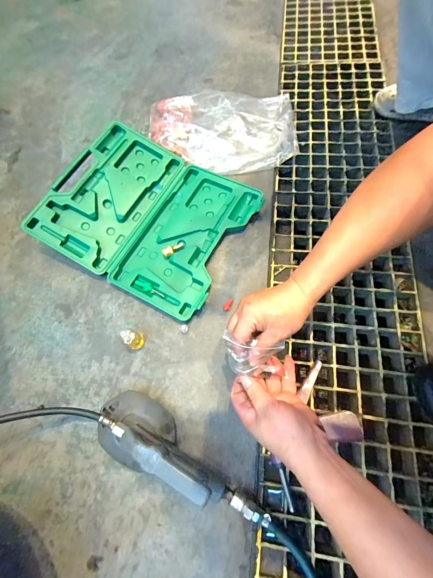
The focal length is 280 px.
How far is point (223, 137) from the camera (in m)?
0.671
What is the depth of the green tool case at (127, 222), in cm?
60.1
